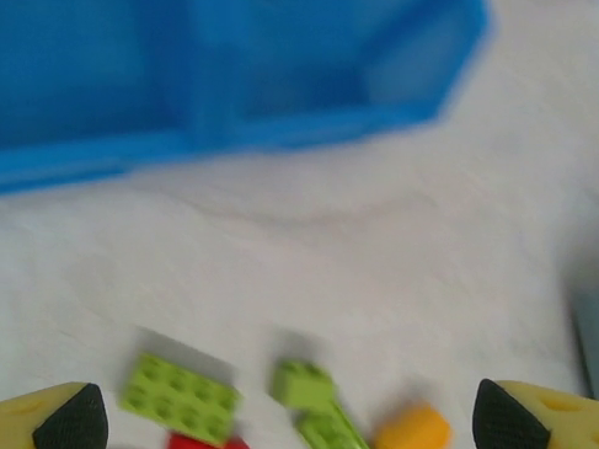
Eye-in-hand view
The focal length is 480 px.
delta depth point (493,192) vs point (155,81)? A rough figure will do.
About 10 centimeters further away.
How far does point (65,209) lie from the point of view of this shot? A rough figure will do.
Its depth is about 27 centimeters.
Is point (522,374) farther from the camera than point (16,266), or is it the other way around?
Point (522,374) is deeper.
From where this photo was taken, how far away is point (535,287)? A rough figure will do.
41 centimeters, roughly.
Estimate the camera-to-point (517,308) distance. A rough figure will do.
Estimated at 40 centimeters.
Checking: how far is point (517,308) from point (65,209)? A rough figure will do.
Roughly 34 centimeters in a straight line.
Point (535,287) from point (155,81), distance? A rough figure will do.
Best guess: 34 centimeters.
